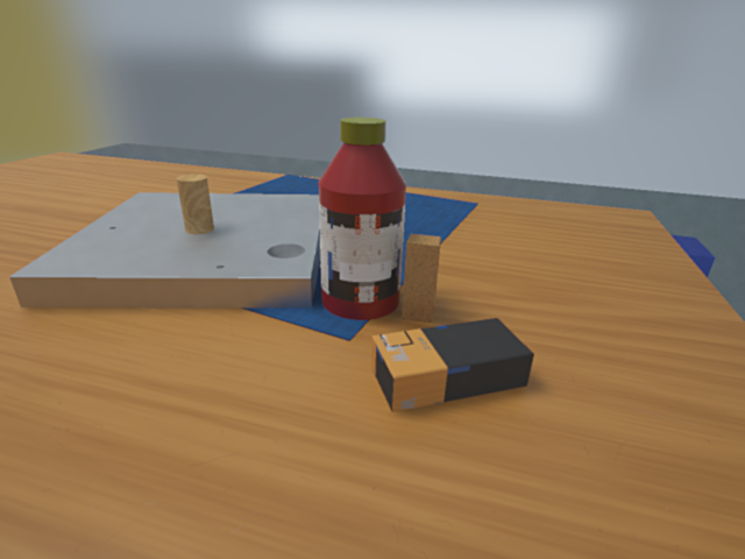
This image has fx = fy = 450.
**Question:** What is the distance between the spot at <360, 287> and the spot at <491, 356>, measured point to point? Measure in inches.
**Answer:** 4.2

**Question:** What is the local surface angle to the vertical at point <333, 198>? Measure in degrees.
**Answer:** 0

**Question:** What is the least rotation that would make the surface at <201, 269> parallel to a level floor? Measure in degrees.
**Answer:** 0

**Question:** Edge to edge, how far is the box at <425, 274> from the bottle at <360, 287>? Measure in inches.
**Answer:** 0.2

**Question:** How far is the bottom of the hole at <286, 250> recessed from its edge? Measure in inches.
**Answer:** 0.3

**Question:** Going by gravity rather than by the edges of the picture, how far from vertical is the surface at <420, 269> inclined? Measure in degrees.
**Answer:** 0

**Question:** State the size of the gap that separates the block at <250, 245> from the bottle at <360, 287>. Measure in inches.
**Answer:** 0.3

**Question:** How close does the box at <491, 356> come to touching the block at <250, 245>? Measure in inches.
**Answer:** 3.3

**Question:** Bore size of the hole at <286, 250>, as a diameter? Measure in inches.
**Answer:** 1.2

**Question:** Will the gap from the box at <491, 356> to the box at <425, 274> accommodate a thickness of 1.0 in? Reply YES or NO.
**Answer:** YES.

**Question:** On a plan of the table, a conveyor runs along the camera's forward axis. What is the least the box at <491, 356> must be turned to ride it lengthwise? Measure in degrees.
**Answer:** 73

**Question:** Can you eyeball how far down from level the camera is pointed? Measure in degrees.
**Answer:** 27

